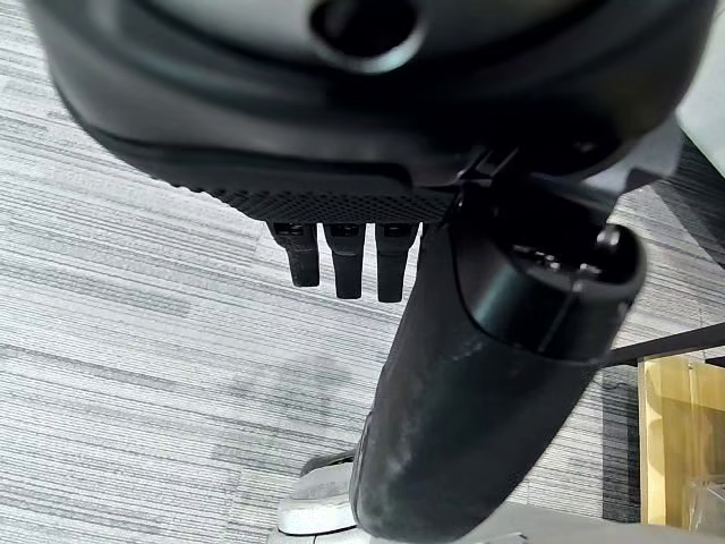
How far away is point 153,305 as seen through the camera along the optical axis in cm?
53.3

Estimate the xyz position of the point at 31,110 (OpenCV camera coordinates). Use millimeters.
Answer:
(-605, -301, 578)

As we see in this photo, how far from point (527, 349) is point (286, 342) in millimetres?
541

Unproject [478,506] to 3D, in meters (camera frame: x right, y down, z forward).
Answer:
(0.021, 0.048, 0.075)

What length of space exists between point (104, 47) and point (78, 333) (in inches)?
24.61

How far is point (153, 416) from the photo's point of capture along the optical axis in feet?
1.62

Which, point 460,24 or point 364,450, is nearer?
point 460,24

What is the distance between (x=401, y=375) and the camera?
7.0 centimetres

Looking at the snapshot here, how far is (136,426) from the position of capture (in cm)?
48.7

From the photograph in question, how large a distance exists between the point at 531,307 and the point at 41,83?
905 mm

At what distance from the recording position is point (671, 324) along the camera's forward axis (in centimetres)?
70.9

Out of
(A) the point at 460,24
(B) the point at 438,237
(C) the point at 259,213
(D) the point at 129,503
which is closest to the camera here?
(A) the point at 460,24

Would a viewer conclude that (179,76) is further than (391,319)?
No

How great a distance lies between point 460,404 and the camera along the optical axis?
0.203 feet

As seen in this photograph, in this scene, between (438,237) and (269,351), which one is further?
(269,351)

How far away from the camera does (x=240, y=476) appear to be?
0.49 m

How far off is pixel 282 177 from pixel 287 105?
14 millimetres

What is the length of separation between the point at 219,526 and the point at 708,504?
71.3 centimetres

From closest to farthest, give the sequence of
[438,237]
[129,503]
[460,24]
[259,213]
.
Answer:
[460,24] → [438,237] → [259,213] → [129,503]

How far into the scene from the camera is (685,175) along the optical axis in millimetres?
832

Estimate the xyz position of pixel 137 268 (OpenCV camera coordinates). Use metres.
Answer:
(-0.385, -0.026, 0.543)

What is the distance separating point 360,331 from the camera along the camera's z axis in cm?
58.7

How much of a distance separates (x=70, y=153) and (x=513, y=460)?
78.8cm
